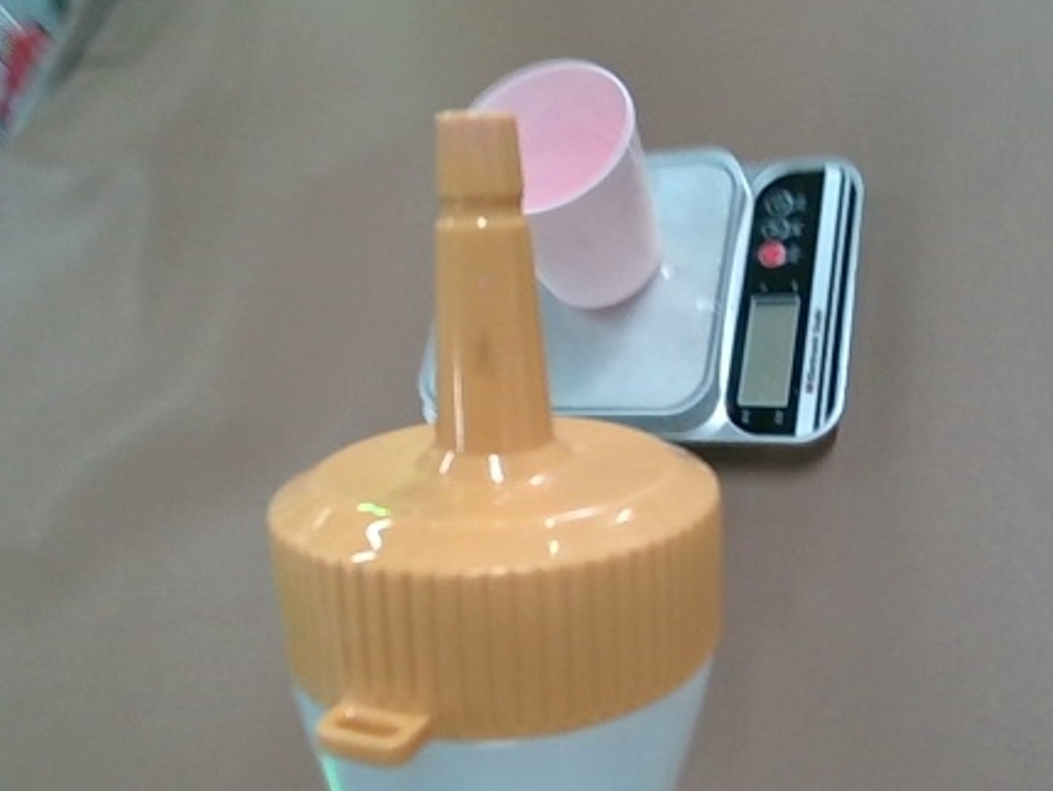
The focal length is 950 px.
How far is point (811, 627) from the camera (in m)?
0.390
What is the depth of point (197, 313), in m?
0.587
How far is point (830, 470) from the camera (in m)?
0.412
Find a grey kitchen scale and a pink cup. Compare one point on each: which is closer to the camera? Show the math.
Grey kitchen scale: pixel (730, 350), depth ≈ 42.5 cm
Pink cup: pixel (582, 160), depth ≈ 38.1 cm
Depths: 38.1 < 42.5
Closer: pink cup
